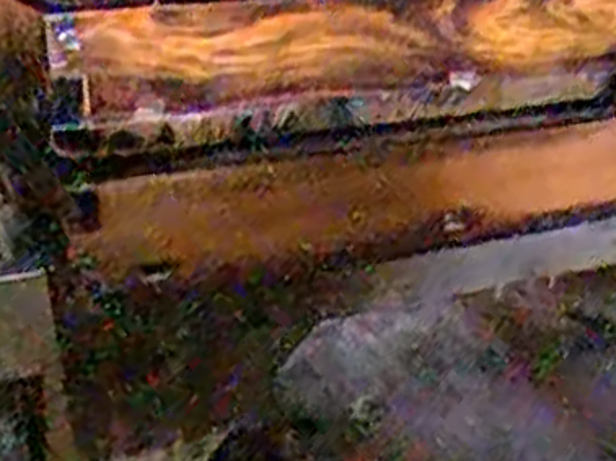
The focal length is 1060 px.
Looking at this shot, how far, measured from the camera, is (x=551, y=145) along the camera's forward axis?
2.534 feet

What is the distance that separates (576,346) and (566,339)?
0.53 inches

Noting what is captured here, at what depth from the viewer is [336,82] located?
0.702 meters

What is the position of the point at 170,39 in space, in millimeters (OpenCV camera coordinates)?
(-85, -118, 656)

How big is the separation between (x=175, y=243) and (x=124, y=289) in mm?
43

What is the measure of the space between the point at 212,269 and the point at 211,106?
10.7cm

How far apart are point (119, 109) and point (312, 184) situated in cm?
13.8

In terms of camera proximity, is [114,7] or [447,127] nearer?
[114,7]

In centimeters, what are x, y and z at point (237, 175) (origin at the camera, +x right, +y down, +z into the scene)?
(-4.6, -3.6, 68.9)

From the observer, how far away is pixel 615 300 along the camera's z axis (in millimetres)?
1004

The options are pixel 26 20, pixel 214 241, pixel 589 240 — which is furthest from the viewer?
pixel 589 240

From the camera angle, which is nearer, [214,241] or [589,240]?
[214,241]

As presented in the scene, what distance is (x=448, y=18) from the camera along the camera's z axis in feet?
2.360

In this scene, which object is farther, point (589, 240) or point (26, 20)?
point (589, 240)

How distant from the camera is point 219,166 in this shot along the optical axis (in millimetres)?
683

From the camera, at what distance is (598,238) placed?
954mm

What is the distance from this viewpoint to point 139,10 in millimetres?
645

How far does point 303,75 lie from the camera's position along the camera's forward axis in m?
0.693

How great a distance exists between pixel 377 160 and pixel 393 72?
0.061 m

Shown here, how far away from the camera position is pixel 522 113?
750mm

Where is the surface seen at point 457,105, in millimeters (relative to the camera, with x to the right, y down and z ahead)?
(104, -88, 735)

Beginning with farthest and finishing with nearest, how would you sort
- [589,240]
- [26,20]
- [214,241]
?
1. [589,240]
2. [214,241]
3. [26,20]

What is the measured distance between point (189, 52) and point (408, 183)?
0.599 feet
